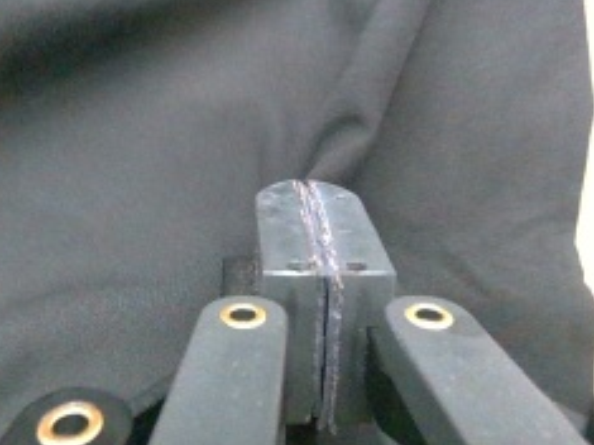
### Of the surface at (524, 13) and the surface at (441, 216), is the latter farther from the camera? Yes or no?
No.

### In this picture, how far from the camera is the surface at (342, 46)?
16.5 cm.

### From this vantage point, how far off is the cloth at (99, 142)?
14.4 cm.

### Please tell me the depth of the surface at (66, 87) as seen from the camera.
15.4 cm.

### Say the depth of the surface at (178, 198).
13.3 cm.

